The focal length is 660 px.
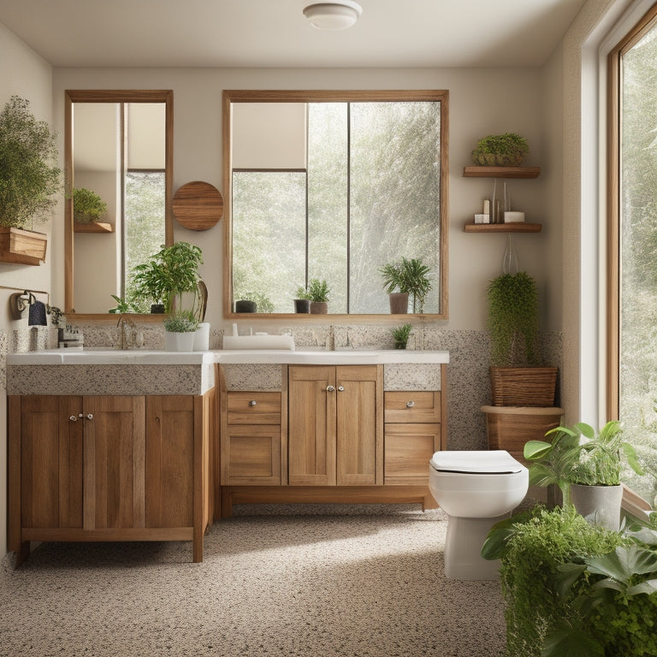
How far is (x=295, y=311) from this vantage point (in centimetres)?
403

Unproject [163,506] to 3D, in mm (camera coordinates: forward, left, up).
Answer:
(3023, 749, -808)

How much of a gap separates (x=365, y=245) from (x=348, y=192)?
0.34 metres

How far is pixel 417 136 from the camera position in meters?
4.07

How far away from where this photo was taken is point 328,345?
394 centimetres

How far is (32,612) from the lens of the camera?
253 centimetres

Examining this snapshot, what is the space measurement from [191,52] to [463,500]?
2.80 m

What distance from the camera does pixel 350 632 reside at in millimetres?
2326

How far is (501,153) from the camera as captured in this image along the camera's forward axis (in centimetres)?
382

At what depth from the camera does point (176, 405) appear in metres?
3.04

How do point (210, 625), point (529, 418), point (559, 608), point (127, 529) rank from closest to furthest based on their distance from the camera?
point (559, 608) < point (210, 625) < point (127, 529) < point (529, 418)

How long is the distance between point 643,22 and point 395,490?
2538 mm

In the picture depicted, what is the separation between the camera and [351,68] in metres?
3.97

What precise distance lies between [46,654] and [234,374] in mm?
1663

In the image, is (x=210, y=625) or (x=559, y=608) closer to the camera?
(x=559, y=608)

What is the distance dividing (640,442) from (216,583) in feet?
6.11

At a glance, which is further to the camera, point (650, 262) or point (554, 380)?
point (554, 380)

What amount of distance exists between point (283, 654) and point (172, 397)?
129cm

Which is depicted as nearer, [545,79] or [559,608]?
[559,608]

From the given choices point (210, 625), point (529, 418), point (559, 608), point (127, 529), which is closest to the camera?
point (559, 608)

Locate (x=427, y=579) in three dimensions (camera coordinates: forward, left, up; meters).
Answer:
(2.81, -0.42, -1.06)

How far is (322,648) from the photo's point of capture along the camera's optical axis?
2207 millimetres

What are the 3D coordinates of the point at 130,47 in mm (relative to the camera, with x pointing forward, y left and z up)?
(3658, 1090, 1547)
